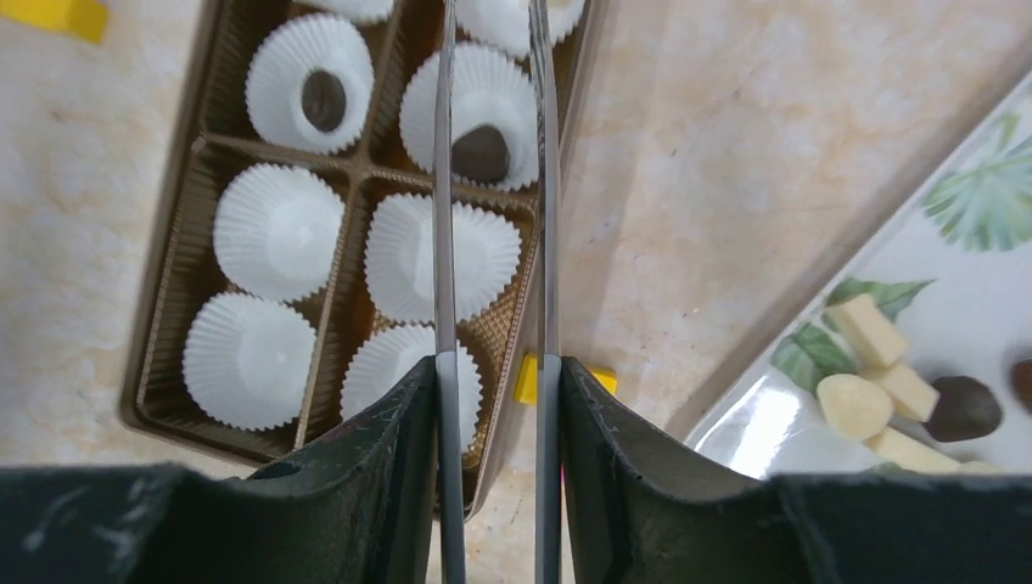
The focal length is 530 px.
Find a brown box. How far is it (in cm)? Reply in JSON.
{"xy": [217, 146], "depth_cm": 28.3}
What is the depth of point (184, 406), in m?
0.293
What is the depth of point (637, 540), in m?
0.058
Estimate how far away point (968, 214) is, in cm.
26.8
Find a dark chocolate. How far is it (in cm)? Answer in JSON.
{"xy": [324, 97], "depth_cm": 30.7}
